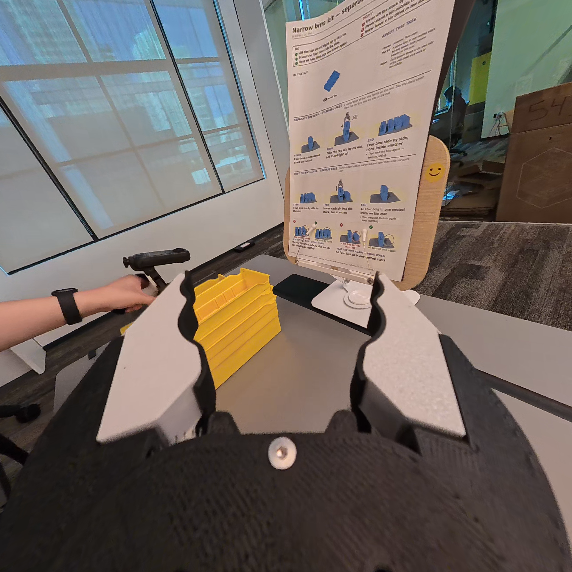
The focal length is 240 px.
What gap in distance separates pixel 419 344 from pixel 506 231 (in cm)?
271.8

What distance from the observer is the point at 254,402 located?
437mm

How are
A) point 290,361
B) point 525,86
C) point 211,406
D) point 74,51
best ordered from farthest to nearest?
point 525,86, point 74,51, point 290,361, point 211,406

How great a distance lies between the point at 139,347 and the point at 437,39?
47.7 cm

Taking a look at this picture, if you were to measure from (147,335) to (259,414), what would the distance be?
1.271ft

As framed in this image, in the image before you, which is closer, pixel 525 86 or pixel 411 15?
pixel 411 15

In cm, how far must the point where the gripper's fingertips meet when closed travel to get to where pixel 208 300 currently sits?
41.4

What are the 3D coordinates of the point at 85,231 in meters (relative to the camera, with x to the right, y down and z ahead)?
(-1.990, -0.537, 2.384)

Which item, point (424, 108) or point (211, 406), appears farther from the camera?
point (424, 108)

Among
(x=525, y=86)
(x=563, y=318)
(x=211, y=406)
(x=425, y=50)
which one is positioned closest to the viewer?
(x=211, y=406)

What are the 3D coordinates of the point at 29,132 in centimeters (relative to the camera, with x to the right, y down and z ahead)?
(-215.8, -129.4, 202.3)

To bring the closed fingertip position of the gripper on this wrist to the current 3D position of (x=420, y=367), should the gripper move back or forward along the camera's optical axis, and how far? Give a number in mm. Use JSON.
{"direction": "back", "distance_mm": 81}

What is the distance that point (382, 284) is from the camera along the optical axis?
11.3cm

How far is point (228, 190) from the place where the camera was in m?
3.257

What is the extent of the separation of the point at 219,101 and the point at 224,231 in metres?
1.550

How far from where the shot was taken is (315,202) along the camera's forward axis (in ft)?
1.654

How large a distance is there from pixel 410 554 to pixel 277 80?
3.714m

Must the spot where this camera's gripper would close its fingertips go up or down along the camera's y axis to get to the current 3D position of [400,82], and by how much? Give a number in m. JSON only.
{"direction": "up", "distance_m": 0.282}

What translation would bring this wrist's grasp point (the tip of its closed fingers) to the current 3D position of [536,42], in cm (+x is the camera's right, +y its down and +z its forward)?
(445.4, -431.3, 410.4)

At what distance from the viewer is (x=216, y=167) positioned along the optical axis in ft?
10.095

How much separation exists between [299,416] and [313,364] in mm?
105

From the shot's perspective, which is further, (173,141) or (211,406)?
(173,141)

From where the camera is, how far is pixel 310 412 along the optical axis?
1.292 feet

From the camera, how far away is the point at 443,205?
8.353ft

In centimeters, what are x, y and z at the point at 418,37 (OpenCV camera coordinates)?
(17.9, -33.7, 32.5)

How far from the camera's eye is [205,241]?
3113 mm

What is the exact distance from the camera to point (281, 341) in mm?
552
